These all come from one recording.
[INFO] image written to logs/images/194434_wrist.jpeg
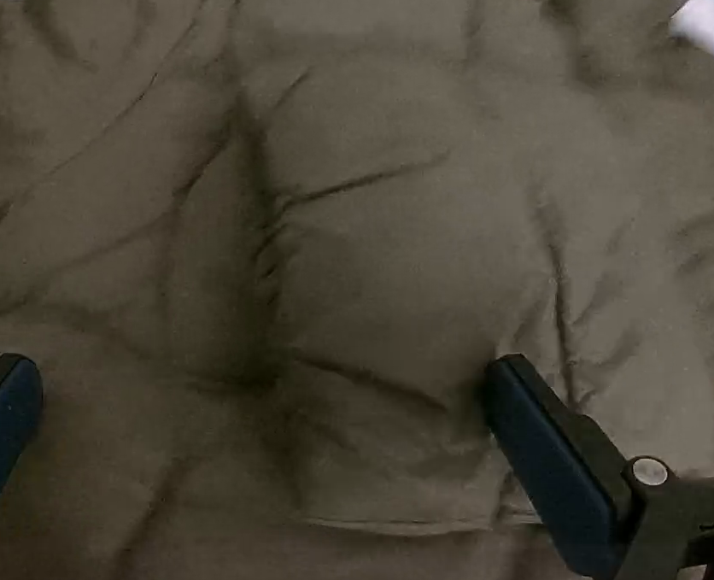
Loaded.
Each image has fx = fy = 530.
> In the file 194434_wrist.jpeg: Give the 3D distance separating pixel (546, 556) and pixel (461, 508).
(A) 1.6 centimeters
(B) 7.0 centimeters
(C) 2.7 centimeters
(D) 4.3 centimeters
D
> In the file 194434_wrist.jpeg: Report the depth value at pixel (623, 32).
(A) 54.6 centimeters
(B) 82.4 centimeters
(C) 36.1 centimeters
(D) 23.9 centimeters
D
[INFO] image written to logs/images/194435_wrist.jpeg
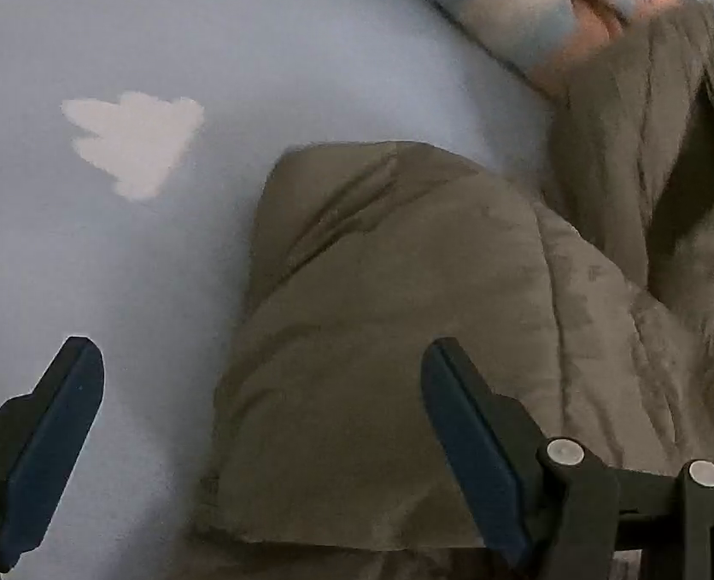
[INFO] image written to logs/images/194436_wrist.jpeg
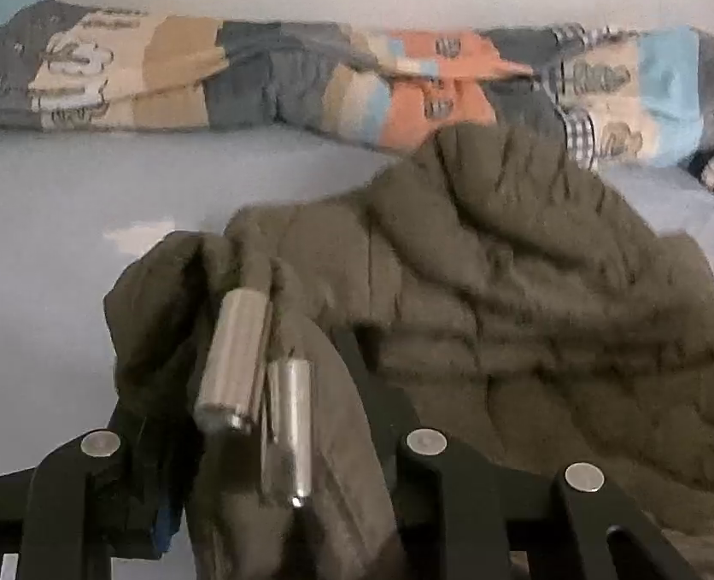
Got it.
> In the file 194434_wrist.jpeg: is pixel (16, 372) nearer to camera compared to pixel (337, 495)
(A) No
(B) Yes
B
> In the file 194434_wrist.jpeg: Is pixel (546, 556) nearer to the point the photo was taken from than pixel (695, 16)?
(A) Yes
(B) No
A
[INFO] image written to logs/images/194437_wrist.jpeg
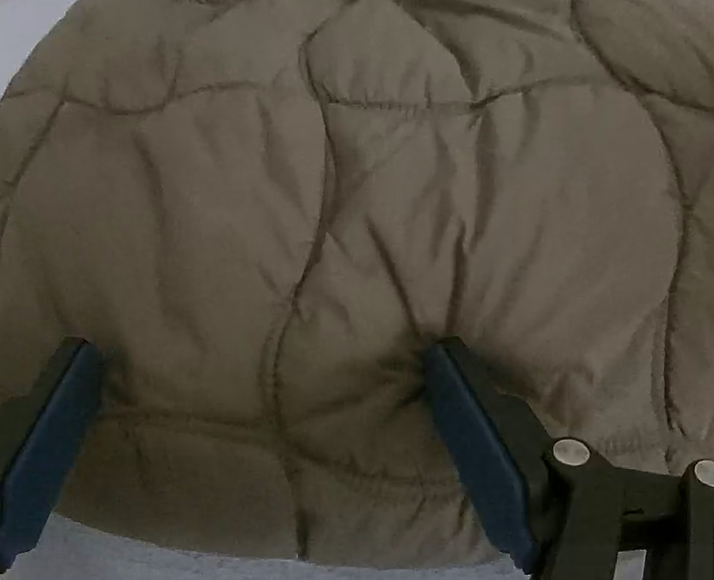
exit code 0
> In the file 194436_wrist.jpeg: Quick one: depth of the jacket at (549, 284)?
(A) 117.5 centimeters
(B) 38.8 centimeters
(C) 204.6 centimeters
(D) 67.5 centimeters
B
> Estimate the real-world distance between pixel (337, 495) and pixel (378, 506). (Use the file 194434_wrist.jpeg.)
1.0 centimeters
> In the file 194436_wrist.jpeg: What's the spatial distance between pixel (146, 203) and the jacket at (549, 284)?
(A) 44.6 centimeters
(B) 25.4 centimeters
A
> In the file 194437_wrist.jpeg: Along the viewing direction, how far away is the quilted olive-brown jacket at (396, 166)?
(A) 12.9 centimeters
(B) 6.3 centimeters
A
